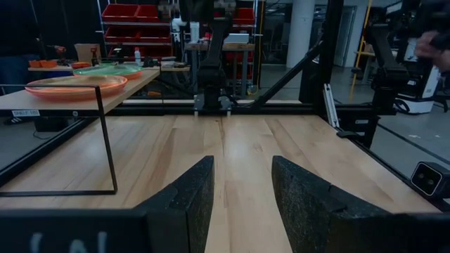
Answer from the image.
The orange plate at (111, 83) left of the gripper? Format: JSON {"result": true}
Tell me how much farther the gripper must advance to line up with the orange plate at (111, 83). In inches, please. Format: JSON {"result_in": 13}
